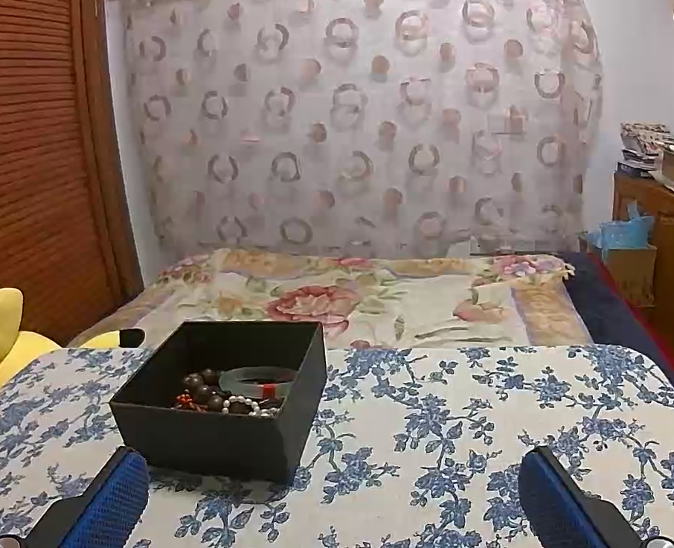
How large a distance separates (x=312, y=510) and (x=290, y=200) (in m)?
2.038

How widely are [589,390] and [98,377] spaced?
0.469 meters

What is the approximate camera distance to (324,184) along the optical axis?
2.171 m

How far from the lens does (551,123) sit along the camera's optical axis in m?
1.898

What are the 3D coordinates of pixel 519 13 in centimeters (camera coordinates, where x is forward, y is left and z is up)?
(176.2, -83.5, 122.9)

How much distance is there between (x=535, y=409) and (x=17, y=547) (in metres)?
0.344

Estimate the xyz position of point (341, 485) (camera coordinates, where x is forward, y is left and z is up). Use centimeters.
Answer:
(27.1, -0.3, -13.4)

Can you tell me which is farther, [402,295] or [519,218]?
[519,218]

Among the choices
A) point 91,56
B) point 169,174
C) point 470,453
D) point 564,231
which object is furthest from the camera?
point 169,174

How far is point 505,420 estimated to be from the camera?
0.314 meters

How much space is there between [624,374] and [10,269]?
1212 mm

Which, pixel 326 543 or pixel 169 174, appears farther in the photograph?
pixel 169 174

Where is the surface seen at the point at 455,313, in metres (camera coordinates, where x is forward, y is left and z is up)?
(1.139, -0.302, -0.096)

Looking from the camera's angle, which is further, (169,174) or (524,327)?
(169,174)

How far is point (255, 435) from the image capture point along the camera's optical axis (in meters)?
0.262

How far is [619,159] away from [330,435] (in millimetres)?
2258

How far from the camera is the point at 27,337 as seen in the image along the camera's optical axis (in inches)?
26.67

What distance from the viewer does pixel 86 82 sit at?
117.8cm

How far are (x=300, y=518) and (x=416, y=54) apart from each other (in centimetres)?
207.2

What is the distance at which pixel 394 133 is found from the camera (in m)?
2.055

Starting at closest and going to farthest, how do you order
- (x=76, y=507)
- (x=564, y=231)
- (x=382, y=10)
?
(x=76, y=507)
(x=382, y=10)
(x=564, y=231)

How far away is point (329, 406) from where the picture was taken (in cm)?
35.4

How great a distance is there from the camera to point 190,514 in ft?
0.826
